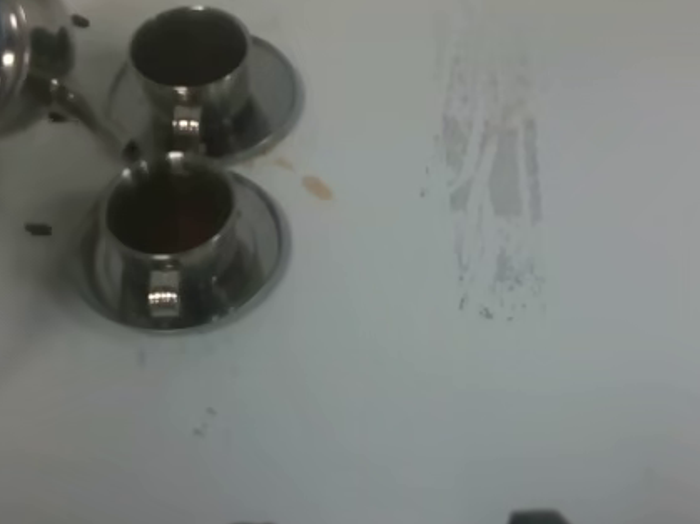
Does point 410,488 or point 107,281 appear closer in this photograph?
point 410,488

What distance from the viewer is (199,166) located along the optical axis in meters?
0.44

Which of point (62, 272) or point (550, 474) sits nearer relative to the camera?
point (550, 474)

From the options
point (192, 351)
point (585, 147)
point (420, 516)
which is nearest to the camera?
point (420, 516)

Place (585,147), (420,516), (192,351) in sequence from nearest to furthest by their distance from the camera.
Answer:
(420,516) → (192,351) → (585,147)

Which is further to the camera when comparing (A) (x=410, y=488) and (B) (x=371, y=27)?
(B) (x=371, y=27)

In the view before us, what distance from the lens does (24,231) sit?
451 millimetres

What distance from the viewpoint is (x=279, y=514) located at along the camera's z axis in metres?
0.37

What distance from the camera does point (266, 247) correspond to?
1.427ft

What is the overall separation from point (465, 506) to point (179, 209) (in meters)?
0.18

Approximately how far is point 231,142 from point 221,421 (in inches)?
5.57

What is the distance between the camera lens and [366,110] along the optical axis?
49.2 cm

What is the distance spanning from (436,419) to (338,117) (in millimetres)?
169

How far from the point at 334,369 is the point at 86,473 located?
104 millimetres

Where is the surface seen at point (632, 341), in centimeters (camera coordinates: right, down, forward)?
(11.4, 3.2, 40.9)

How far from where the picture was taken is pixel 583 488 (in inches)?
14.54

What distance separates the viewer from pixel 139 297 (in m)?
0.41

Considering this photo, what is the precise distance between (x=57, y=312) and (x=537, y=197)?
216mm

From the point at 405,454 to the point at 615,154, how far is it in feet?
0.60

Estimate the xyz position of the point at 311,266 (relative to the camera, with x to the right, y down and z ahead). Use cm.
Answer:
(-1.7, 0.2, 43.7)

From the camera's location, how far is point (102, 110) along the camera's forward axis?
1.598ft

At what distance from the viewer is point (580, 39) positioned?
516 mm

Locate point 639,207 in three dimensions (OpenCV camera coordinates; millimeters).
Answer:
(128, -24, 451)
